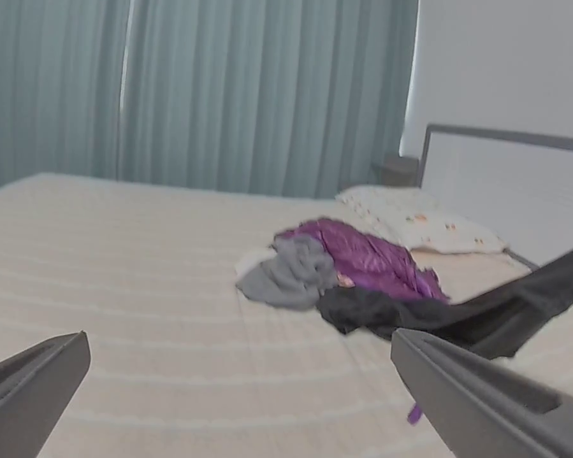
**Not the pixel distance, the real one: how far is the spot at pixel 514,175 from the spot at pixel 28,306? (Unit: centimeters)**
approx. 148.0 cm

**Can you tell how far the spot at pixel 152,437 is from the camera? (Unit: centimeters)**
approx. 34.7 cm

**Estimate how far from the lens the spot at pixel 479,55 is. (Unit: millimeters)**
approx. 1257 mm

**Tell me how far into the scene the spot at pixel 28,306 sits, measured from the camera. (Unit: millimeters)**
approx. 486 mm

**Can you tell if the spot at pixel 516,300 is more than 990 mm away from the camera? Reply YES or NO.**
NO

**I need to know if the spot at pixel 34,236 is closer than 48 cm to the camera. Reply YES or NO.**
NO

